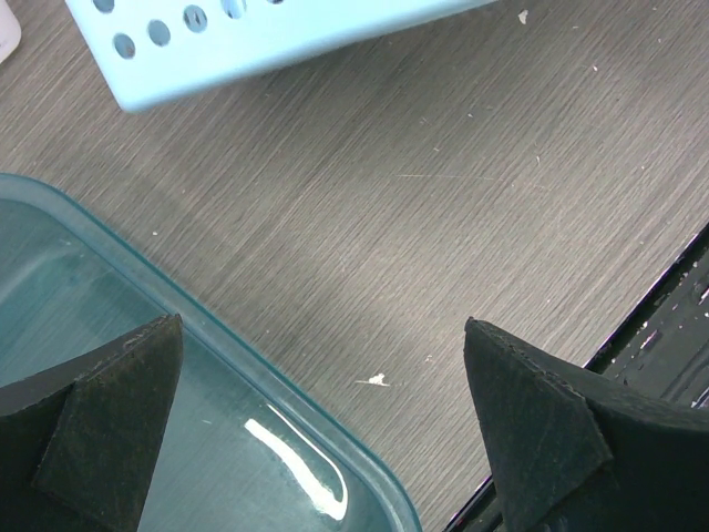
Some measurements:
closer: point 612,505 or point 377,142 = Point 612,505.
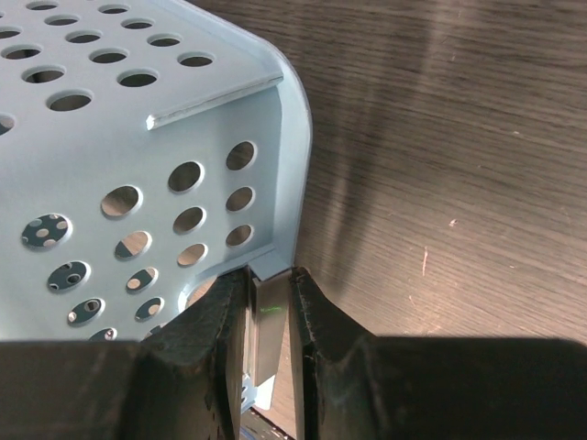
closer: point 475,218 or point 560,196 = Point 560,196.
